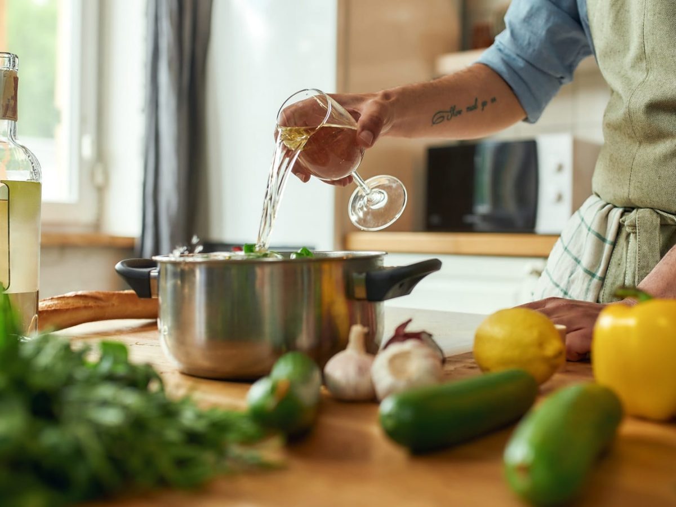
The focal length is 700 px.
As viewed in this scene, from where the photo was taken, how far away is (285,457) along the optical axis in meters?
0.46

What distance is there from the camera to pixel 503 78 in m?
1.41

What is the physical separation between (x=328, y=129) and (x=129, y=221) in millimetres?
2153

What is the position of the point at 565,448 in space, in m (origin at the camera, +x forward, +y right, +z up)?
(0.36, 0.12, -0.10)

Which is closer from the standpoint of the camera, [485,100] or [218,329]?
[218,329]

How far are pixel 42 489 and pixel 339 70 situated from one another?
90.5 inches

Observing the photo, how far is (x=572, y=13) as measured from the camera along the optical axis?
135 centimetres

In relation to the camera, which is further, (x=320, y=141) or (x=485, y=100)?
(x=485, y=100)

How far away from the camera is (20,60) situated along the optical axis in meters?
2.67

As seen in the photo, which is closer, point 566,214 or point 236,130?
point 566,214

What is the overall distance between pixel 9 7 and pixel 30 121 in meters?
0.43

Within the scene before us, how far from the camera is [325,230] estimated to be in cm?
250

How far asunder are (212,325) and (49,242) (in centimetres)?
209

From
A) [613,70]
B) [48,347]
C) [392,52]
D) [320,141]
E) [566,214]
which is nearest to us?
[48,347]

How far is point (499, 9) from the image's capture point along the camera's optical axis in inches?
110

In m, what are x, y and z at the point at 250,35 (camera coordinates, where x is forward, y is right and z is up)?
(2.73, -0.34, 0.85)

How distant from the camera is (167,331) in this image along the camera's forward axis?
684mm

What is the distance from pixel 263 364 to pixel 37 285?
1.14ft

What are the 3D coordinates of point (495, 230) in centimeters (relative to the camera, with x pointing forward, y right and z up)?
(246, 56, 8)

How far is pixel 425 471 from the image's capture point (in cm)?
43

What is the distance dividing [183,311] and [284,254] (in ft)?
0.53

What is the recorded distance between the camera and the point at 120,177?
2.96 meters

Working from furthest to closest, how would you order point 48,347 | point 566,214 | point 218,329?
point 566,214 > point 218,329 > point 48,347
